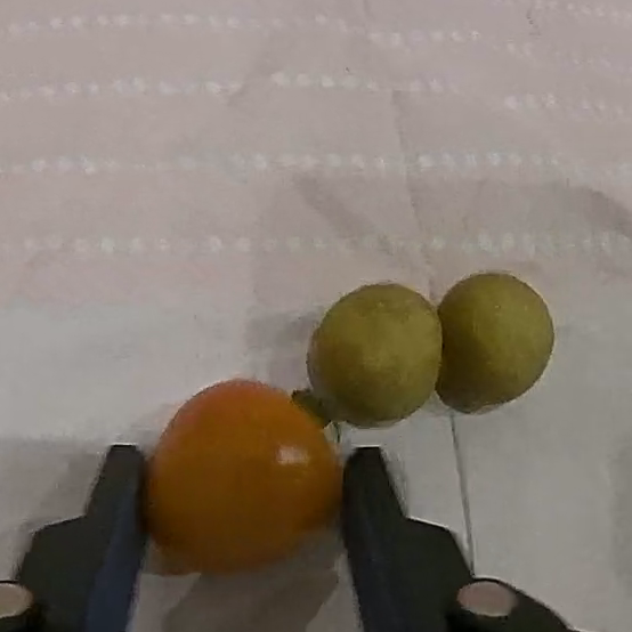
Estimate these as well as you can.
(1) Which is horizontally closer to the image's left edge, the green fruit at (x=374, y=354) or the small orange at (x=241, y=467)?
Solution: the small orange
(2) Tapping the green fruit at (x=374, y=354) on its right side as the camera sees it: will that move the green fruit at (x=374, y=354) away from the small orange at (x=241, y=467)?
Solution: no
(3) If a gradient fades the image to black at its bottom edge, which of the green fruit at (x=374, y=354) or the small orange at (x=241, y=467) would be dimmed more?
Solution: the small orange
